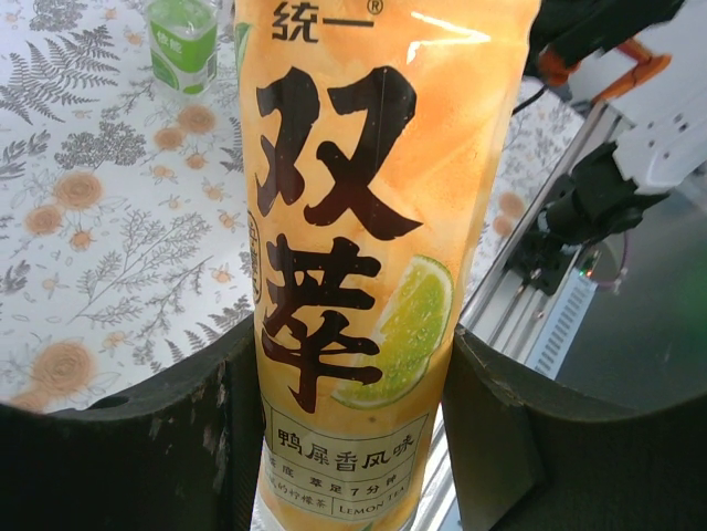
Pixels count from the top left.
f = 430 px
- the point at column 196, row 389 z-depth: 3.3 inches.
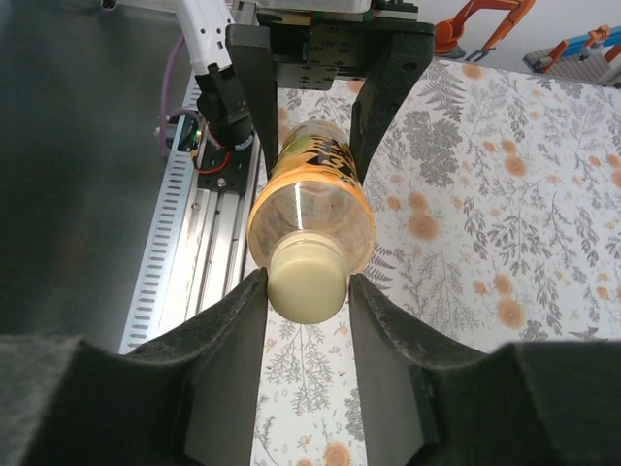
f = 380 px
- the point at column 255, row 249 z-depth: 7.1 inches.
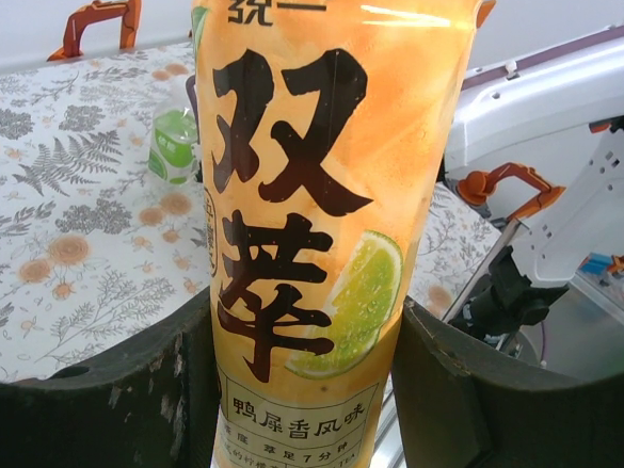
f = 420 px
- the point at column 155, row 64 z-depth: 29.5 inches.
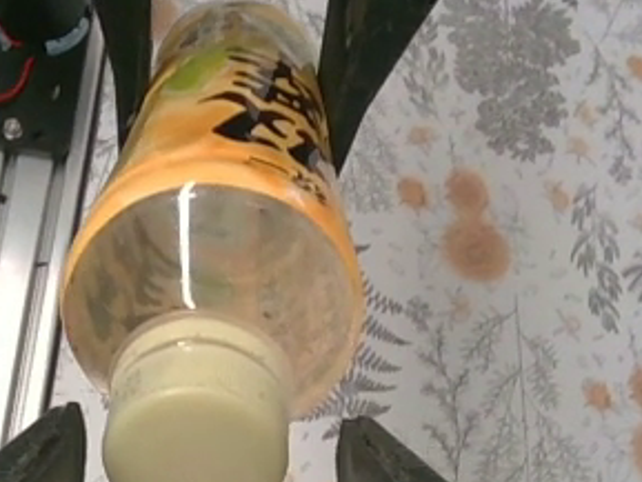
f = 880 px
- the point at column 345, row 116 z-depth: 9.6 inches.
